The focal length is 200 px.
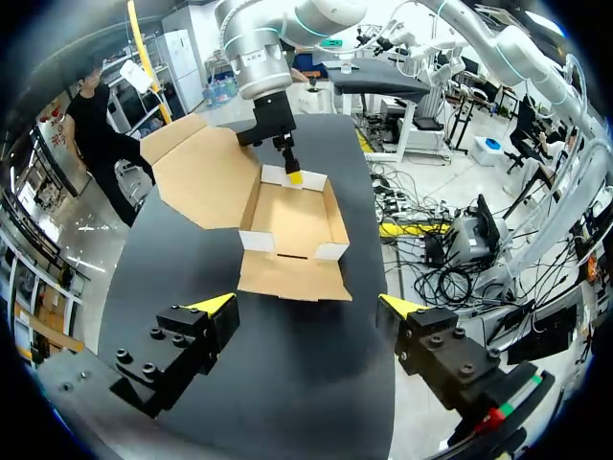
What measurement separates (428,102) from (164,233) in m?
2.146

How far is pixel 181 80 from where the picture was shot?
259.8 centimetres

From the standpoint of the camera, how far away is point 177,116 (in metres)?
2.902

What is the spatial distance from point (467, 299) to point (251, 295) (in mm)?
1100

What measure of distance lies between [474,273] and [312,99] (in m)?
2.233

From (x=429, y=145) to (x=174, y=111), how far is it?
4139 millimetres

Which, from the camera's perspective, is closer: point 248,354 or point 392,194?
point 248,354

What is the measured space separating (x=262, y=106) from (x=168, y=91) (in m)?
4.020

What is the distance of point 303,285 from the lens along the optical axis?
0.236m

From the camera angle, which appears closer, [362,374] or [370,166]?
[362,374]

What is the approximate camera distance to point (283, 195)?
39.5 cm

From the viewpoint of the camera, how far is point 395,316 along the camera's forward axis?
8.3 centimetres

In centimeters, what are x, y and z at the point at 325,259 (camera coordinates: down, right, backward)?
(4.9, 2.4, -28.8)

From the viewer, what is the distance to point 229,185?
271 millimetres

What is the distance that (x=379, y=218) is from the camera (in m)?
1.268

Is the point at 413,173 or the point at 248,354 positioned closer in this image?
the point at 248,354

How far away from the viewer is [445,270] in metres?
0.923

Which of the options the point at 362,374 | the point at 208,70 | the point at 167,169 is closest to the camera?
the point at 167,169

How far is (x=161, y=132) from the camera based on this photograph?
0.199 meters

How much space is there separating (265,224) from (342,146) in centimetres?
36.5

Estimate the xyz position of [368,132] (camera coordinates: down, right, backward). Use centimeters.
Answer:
(-95.4, 62.1, -187.7)

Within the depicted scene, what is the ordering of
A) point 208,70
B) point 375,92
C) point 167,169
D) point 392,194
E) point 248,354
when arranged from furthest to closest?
point 208,70 > point 392,194 > point 375,92 > point 248,354 > point 167,169

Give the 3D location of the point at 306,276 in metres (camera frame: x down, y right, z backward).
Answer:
(0.065, -0.003, -0.251)
